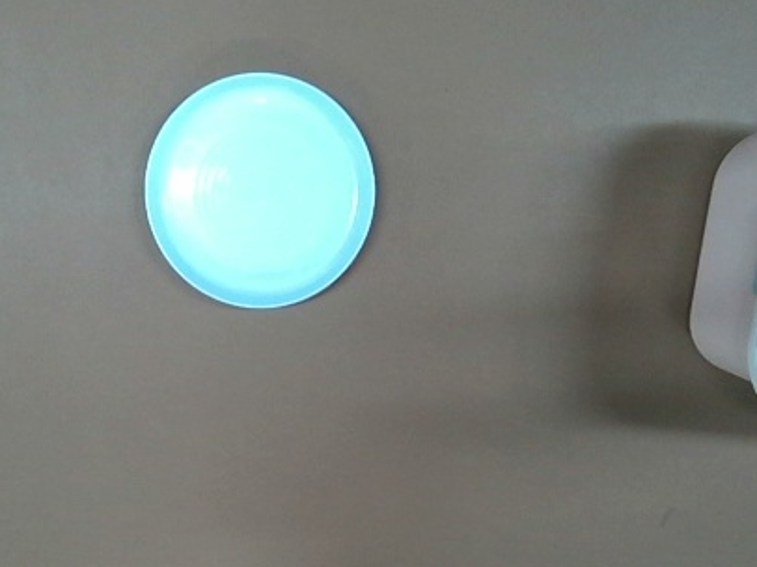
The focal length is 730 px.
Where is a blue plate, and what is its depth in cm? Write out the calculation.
Pixel: (261, 176)
Edge pixels: (260, 73), (260, 306)
Size in the image = 306 - 73 = 233 px
Physical size ≈ 18.5 cm
Distance = focal length * physical size / size in the image = 730 * 18.5 / 233 = 58.0 cm
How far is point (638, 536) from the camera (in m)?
0.65
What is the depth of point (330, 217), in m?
0.59
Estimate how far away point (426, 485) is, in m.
0.64
